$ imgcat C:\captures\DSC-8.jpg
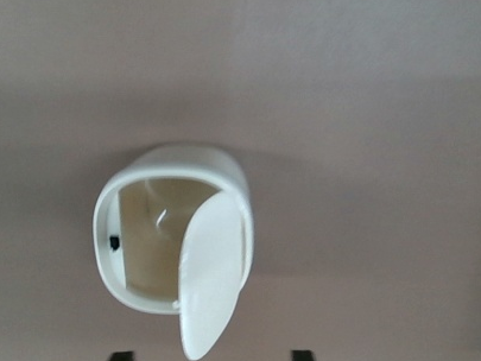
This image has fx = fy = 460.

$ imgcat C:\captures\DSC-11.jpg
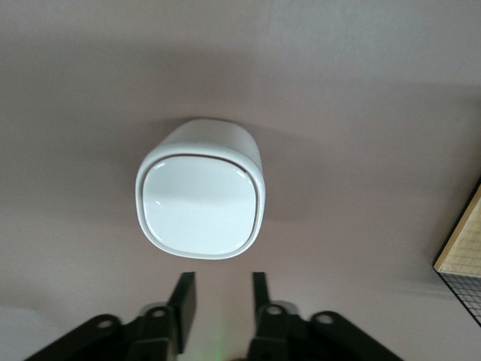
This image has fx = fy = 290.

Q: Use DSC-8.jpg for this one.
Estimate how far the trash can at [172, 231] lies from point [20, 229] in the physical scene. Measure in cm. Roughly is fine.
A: approximately 18 cm
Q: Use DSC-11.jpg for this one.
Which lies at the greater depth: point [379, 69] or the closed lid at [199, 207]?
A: point [379, 69]
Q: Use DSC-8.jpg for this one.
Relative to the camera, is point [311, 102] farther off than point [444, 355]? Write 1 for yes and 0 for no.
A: 0
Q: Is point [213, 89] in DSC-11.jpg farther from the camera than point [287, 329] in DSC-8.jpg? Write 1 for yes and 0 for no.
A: 0
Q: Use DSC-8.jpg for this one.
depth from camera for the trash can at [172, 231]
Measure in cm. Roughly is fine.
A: approximately 49 cm
